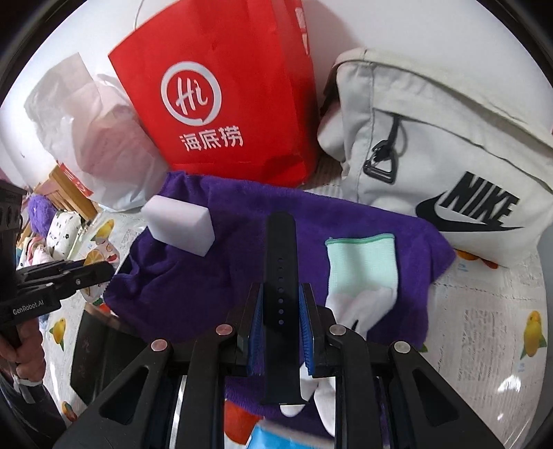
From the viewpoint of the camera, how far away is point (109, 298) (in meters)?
0.191

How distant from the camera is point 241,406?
0.137m

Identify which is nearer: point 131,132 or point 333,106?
point 333,106

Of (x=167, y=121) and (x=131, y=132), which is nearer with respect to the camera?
(x=167, y=121)

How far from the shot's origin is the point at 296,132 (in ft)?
0.686

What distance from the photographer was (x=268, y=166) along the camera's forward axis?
0.829ft

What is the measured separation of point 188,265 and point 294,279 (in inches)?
6.47

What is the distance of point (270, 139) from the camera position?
0.219m

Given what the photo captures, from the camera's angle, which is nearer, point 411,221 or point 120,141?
point 411,221

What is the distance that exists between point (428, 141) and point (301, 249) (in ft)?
0.544

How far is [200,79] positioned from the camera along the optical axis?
16.7 cm

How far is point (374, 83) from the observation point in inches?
5.51

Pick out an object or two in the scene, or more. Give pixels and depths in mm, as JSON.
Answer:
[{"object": "purple towel", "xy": [242, 242], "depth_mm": 243}, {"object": "pale backpack", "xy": [449, 155], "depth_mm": 130}, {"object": "black watch strap", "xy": [281, 276], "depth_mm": 121}, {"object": "mint-cuffed sock", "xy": [361, 269], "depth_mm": 188}]

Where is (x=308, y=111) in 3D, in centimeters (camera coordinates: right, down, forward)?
(3.2, -14.4, 21.7)

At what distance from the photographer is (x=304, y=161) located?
0.798ft

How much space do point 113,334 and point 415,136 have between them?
338mm

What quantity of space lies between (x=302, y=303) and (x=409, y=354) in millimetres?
58

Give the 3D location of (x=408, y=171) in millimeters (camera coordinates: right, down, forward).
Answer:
(114, -57, 161)
